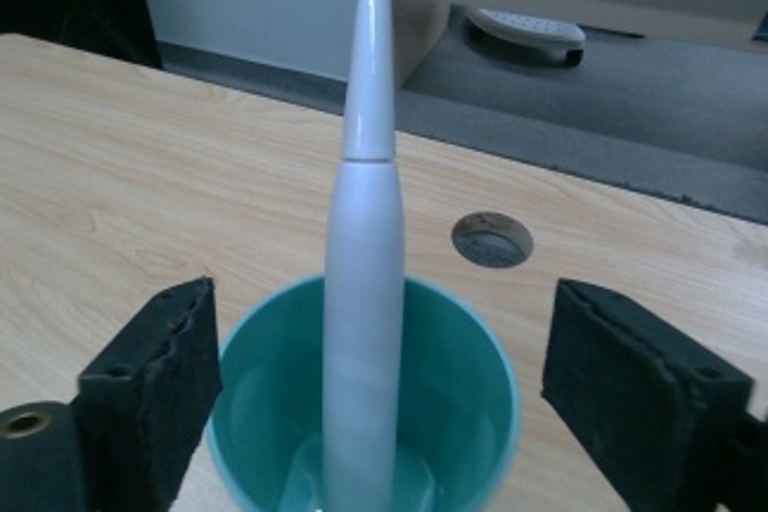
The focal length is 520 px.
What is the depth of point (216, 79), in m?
1.58
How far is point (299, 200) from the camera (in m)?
0.35
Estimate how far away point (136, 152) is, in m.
0.39
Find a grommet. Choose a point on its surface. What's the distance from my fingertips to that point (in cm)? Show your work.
Where the fingertips would meet: pixel (378, 309), depth ≈ 11.2 cm
Grommet: pixel (491, 238), depth ≈ 32.5 cm
Ahead = object depth − fingertip depth = 32.5 − 11.2 = 21.3 cm
Right of the fingertips ≈ 8.8 cm
Down from the fingertips ≈ -3.2 cm
Total distance = √(ahead² + right² + down²) = √(21.3² + 8.8² + (-3.2)²) = 23.3 cm
